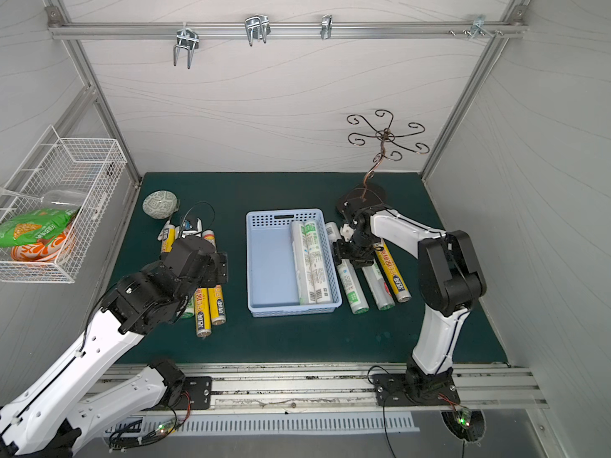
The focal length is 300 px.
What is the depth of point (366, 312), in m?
0.871
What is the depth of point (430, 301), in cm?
55.3
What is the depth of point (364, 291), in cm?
89.3
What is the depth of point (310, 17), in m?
0.824
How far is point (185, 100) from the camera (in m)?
1.005
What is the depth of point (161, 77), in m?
0.940
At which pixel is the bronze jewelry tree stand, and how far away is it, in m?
(363, 198), 1.129 m
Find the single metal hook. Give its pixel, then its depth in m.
(325, 30), 0.795 m
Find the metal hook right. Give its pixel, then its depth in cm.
(478, 25), 78.2 cm
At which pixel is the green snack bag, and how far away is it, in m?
(38, 225), 0.555 m
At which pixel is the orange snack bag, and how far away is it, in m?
(45, 250), 0.634 m
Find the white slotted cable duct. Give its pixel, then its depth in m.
(178, 424), 0.700 m
